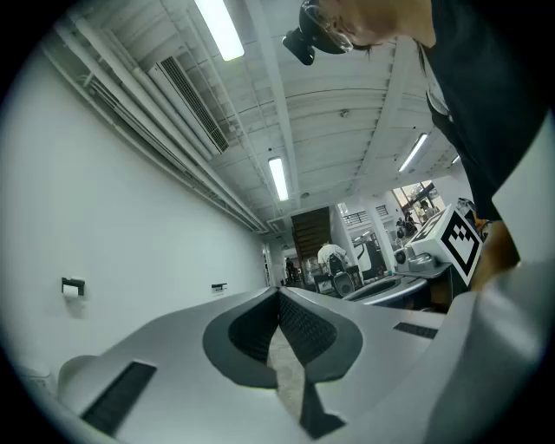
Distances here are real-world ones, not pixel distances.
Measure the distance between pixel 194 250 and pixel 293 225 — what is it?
3.210 m

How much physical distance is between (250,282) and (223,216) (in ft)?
5.542

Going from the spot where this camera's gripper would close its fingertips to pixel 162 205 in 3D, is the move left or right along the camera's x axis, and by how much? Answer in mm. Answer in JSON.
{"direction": "left", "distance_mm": 1315}

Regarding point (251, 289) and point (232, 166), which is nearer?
point (232, 166)

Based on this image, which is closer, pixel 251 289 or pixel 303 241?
pixel 251 289

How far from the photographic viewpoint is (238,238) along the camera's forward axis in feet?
10.111

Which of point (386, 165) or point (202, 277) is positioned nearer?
point (202, 277)

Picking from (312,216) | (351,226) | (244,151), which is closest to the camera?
(244,151)

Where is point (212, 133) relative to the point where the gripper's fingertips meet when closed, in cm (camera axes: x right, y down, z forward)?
(-73.0, -108.1, 113.2)

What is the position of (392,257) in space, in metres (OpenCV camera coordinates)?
(2.908, 0.829, 2.585)

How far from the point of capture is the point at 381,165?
249.3cm

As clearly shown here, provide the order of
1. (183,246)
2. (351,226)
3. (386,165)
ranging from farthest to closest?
(351,226) > (386,165) > (183,246)

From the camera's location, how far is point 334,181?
271.6 cm

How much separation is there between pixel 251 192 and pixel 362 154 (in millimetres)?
2481

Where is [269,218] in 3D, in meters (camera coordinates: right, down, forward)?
(-0.191, -0.151, 4.017)

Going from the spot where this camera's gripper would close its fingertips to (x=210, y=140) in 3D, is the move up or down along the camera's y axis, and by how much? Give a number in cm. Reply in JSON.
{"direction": "up", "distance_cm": 104.7}

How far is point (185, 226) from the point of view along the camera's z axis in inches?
60.91

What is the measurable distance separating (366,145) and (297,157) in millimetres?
1417

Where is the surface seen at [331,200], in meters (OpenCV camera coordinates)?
(1.609, -0.664, 3.565)

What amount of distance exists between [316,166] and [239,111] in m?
1.719

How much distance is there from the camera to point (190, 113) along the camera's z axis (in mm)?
958

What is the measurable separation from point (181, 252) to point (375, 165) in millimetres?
4017

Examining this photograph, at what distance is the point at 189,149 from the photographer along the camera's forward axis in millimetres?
1217

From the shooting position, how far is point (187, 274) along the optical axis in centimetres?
137.2

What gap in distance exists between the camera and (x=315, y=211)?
404.1 centimetres

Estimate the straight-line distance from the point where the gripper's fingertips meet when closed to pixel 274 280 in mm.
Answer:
4469

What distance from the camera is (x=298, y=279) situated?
4.316 meters
